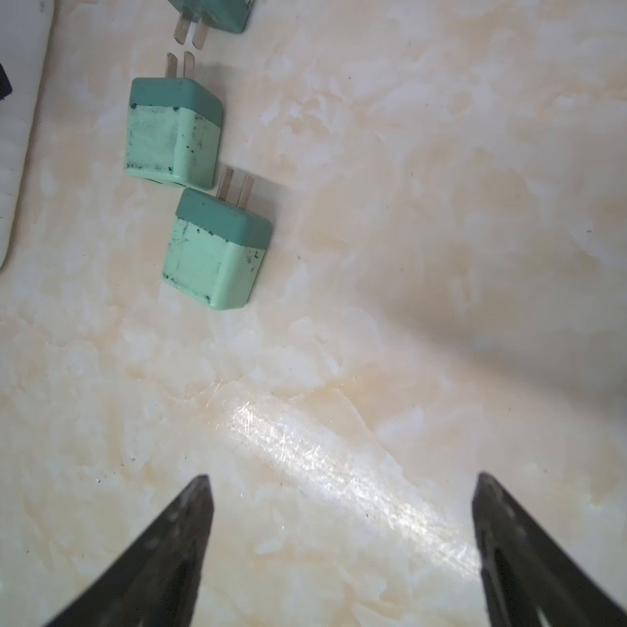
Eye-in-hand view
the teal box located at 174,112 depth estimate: 17.3 cm
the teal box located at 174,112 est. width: 4.6 cm
